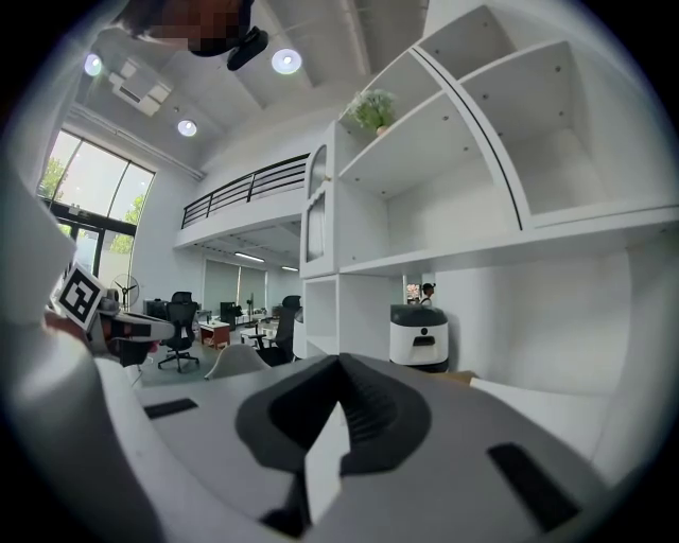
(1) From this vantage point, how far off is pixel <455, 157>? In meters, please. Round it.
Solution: In camera coordinates, pixel <455, 157> has a depth of 0.34 m.
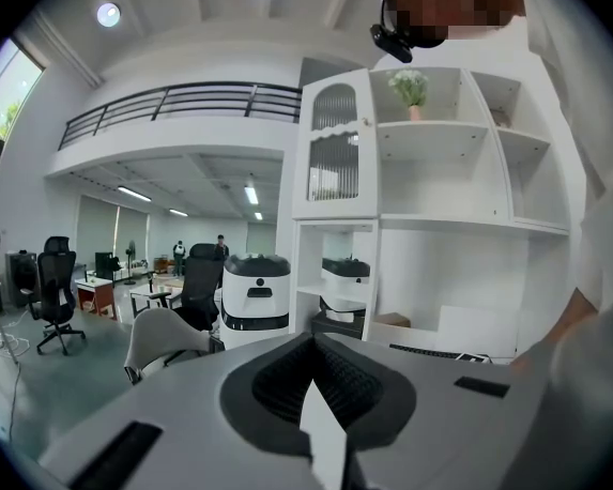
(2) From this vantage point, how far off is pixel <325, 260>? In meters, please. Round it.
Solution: In camera coordinates, pixel <325, 260> has a depth of 1.41 m.
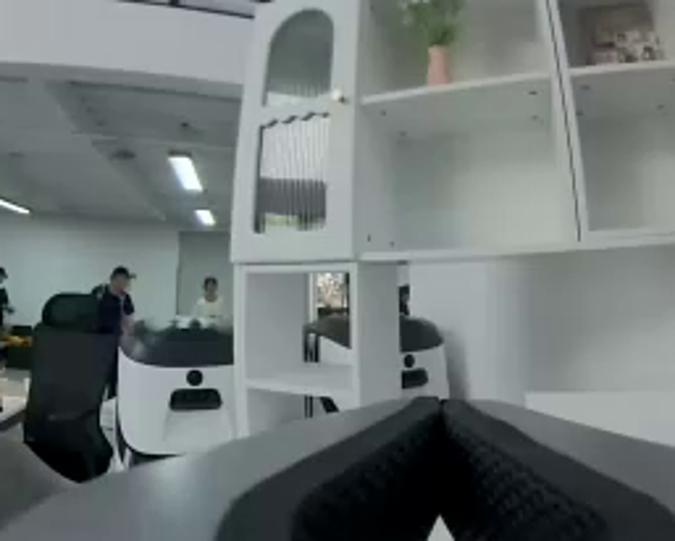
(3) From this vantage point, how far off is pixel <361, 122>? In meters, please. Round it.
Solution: In camera coordinates, pixel <361, 122> has a depth of 0.77 m.
